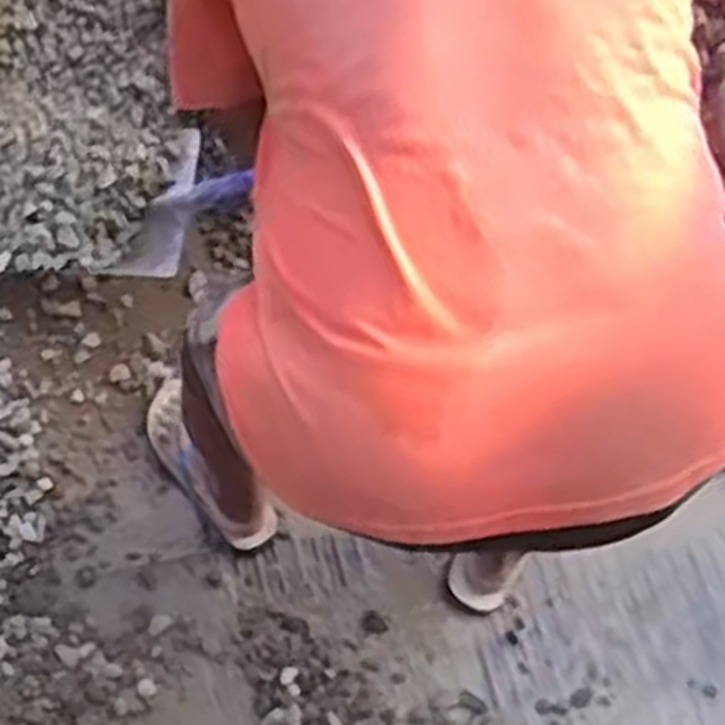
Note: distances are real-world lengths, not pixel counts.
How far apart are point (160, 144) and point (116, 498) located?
0.489 meters

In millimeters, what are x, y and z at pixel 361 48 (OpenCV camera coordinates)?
(-3, -204, 783)

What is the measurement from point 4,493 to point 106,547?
15.9 centimetres

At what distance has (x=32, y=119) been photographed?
154.2 centimetres

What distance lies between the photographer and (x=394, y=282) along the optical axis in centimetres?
77.0

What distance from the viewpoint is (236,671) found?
146.8 cm

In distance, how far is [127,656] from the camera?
1.451 m

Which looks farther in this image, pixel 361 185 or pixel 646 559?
pixel 646 559

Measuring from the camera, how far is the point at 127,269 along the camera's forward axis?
1584mm

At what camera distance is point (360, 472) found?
2.591 ft

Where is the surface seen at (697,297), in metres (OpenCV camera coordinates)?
(0.219, -0.041, 0.814)

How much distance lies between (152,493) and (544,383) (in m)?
0.900

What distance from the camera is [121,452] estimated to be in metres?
1.586

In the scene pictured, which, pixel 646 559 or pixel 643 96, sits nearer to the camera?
pixel 643 96

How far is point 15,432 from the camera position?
1.556 meters

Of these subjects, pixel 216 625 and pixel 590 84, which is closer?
pixel 590 84

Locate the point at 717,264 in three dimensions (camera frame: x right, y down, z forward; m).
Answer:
(0.232, -0.063, 0.819)

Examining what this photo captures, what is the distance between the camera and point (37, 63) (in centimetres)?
171.2

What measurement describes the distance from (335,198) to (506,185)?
0.365ft

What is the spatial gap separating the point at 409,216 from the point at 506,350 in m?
0.107

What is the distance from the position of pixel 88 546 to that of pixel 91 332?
320 millimetres
